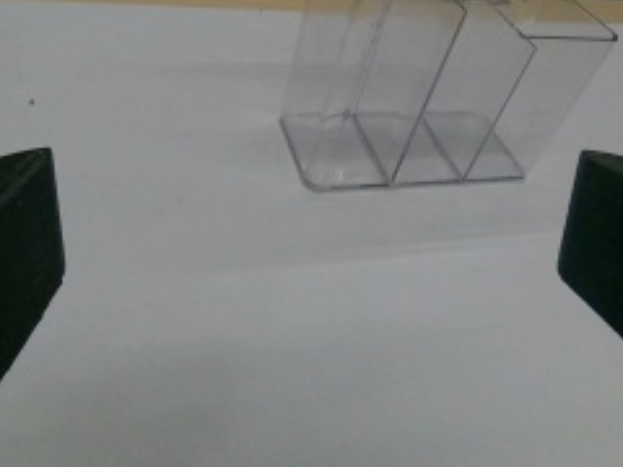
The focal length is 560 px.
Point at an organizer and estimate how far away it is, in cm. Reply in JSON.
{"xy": [452, 50], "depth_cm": 22.7}
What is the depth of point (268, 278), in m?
0.224
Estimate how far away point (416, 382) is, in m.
0.201
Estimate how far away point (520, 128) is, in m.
0.268
